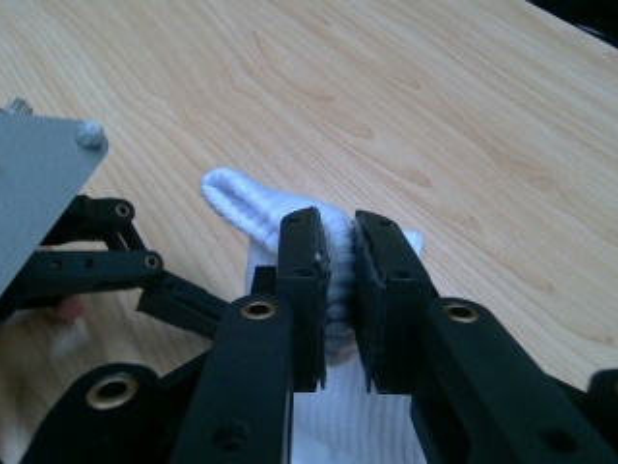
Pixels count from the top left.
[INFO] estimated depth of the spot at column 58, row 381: 17.3 centimetres
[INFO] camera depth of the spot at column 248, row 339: 6.4 centimetres
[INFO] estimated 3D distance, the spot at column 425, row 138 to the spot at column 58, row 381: 23.8 centimetres
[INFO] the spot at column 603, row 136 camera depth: 28.1 centimetres
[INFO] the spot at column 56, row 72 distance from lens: 28.8 centimetres
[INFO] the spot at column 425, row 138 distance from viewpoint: 27.0 centimetres
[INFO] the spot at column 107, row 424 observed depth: 5.2 centimetres
